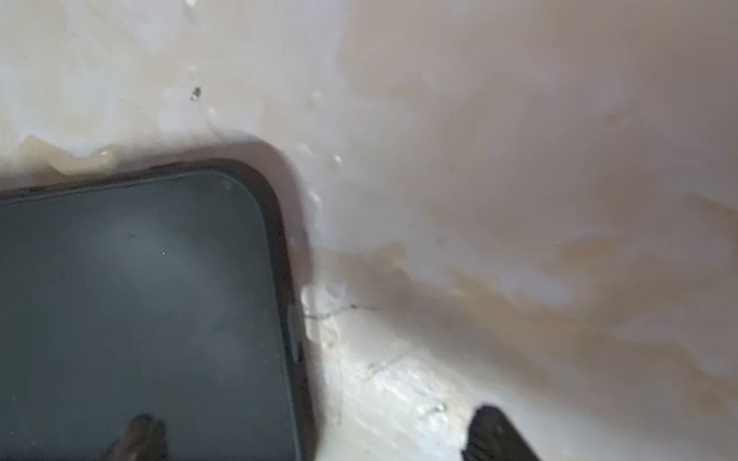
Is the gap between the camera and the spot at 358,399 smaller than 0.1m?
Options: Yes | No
No
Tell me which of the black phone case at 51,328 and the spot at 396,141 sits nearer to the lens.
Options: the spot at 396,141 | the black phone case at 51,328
the spot at 396,141
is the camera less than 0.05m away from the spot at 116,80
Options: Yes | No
No
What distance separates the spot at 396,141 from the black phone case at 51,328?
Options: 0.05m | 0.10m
0.10m
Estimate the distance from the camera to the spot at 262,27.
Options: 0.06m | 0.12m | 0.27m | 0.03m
0.12m
